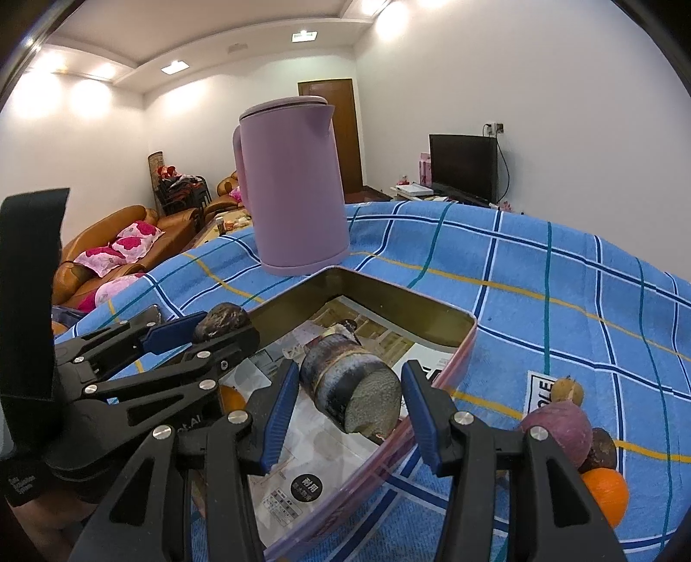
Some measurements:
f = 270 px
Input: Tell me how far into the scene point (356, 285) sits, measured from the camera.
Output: 25.0 centimetres
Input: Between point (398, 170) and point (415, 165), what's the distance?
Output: 45.0 centimetres
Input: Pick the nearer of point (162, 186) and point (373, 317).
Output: point (373, 317)
